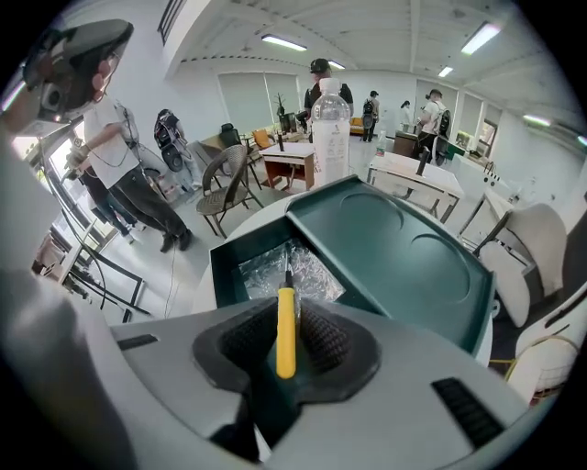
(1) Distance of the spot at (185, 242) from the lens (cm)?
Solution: It's roughly 124.8 cm from the lens.
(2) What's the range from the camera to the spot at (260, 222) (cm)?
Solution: The spot at (260, 222) sits about 27.8 cm away.
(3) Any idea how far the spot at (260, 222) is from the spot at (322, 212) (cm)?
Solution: Roughly 14.7 cm in a straight line.
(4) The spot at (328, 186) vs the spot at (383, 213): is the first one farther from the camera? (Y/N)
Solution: Y.
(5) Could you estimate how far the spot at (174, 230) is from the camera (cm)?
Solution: I'd estimate 116.4 cm.
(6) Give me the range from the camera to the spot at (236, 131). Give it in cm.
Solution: That's 297.6 cm.
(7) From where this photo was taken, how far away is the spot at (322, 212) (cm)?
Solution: Estimated at 17.2 cm.
